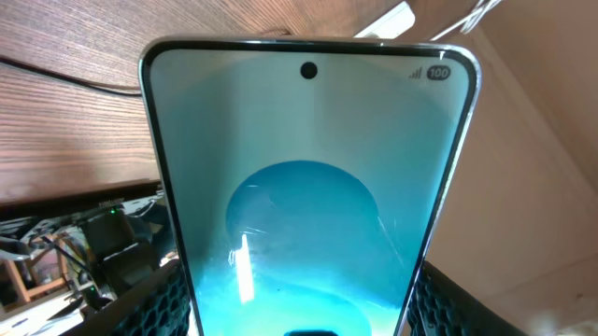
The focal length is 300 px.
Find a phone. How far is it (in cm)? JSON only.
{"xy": [308, 129], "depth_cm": 7.4}
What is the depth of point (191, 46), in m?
0.066
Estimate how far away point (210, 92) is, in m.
0.071
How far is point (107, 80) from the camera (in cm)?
25.4
